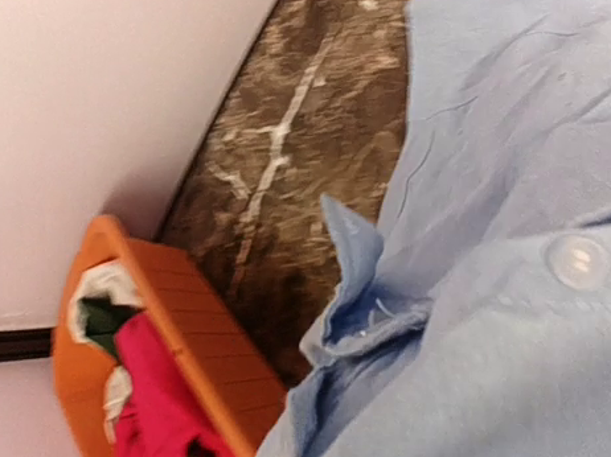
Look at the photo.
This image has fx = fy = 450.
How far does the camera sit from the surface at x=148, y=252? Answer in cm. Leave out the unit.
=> 40.8
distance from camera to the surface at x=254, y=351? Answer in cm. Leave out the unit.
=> 38.5
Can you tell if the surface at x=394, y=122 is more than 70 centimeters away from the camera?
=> No
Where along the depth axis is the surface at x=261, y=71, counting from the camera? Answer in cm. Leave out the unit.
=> 41.4
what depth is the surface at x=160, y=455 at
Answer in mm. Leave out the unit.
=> 367
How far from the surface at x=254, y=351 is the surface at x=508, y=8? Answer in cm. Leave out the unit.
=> 33.4
